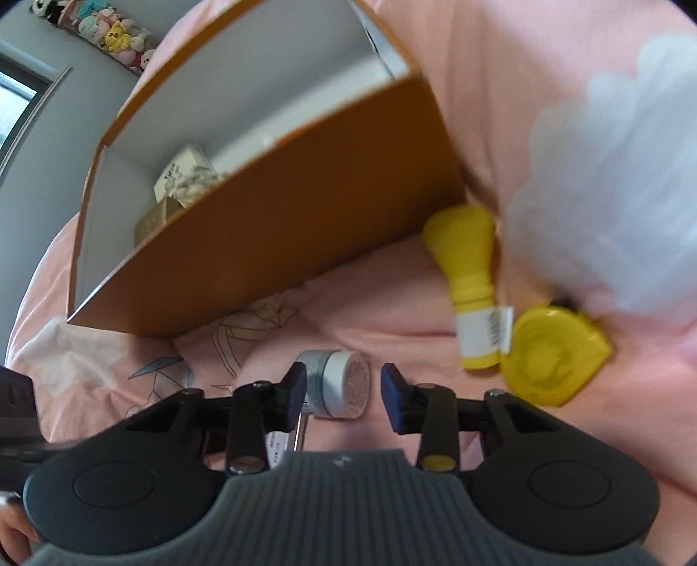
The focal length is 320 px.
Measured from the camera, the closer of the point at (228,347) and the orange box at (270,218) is the orange box at (270,218).
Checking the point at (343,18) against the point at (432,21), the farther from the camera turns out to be the point at (343,18).
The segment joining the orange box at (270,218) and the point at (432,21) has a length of 166 millimetres.
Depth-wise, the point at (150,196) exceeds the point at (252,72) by 59 millimetres.
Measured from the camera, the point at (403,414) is 94 millimetres away.
